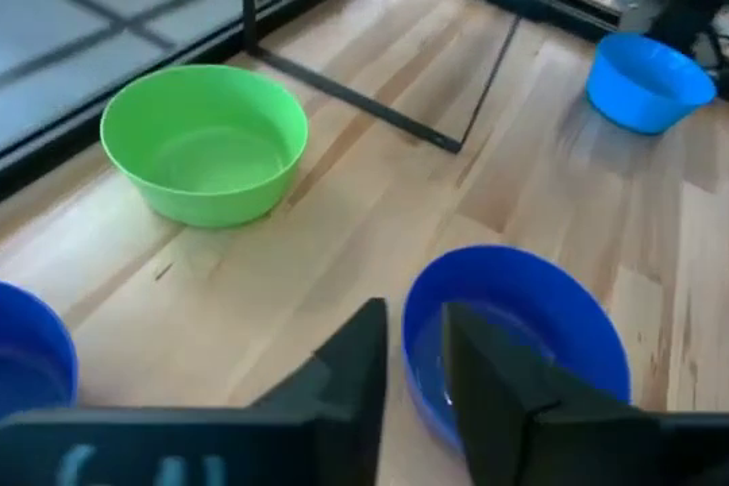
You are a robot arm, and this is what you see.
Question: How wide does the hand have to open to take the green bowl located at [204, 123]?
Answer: Best guess: 11.3 cm.

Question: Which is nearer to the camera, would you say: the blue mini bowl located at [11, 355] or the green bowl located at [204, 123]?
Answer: Should be the blue mini bowl.

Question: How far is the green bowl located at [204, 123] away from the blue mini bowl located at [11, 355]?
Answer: Approximately 18.5 cm.

